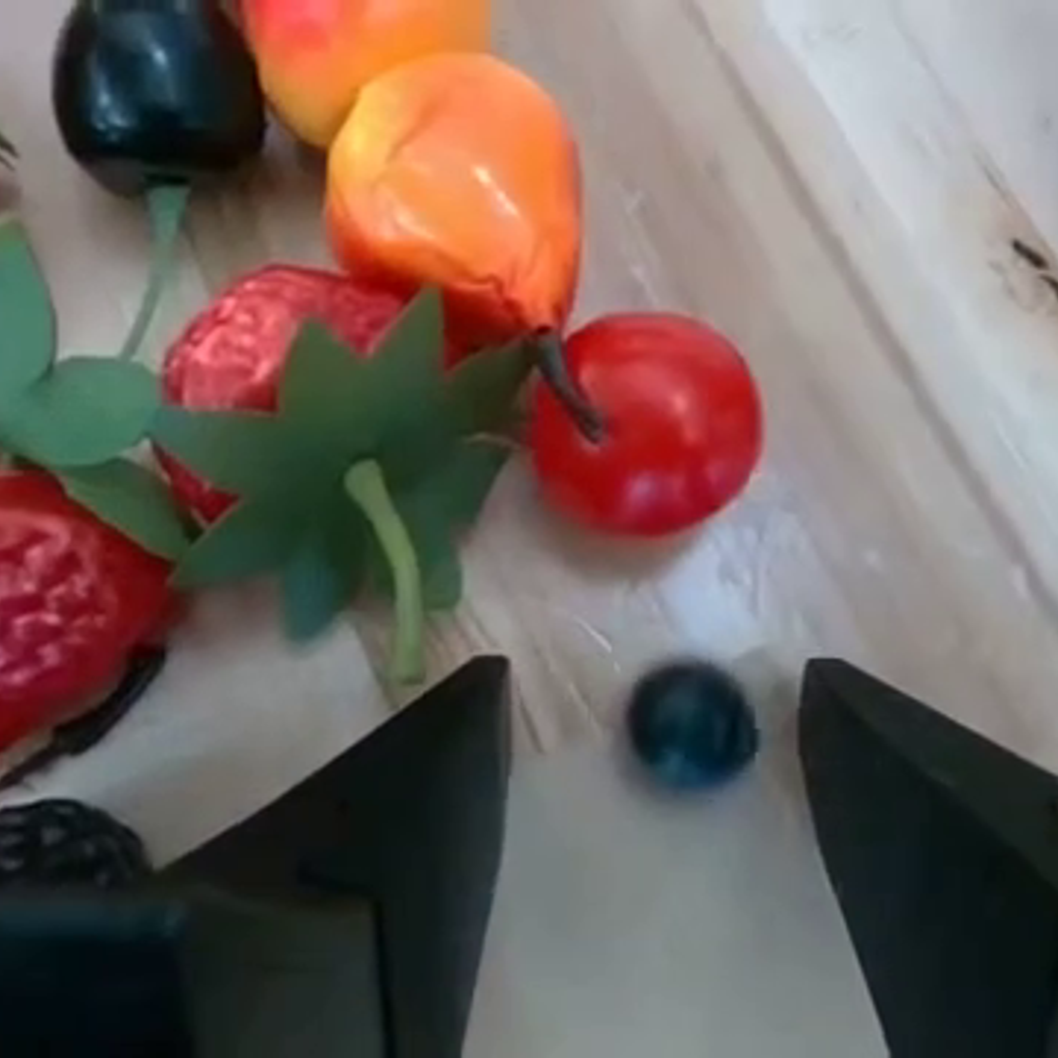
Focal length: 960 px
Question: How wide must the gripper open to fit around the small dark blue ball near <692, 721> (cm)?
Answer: 1.4 centimeters.

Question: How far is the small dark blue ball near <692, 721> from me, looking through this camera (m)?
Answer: 0.106 meters.

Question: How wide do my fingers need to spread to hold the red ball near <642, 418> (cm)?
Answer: 2.5 centimeters.

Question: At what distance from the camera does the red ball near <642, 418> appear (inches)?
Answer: 3.9 inches.

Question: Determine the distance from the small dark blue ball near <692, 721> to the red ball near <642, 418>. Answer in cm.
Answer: 3.4 centimeters.

